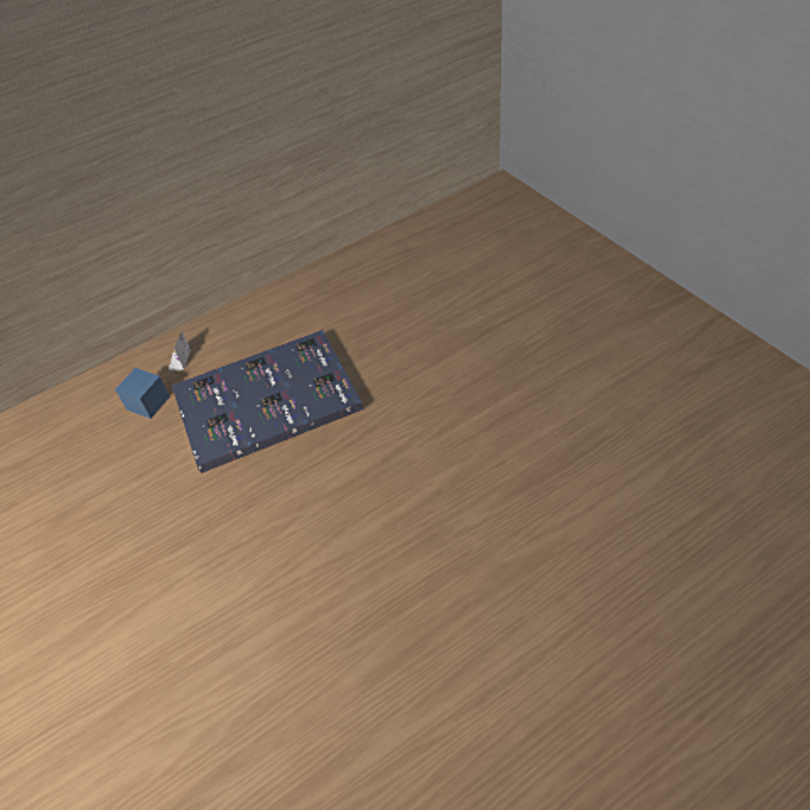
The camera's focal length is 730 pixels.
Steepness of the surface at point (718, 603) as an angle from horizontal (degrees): 0
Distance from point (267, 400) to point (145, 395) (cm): 17.8
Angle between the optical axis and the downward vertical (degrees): 40
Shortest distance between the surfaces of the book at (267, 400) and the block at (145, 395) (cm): 0.9
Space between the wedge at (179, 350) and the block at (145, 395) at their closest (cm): 4.5
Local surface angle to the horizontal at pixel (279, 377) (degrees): 0
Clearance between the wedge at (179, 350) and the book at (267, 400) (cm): 4.3
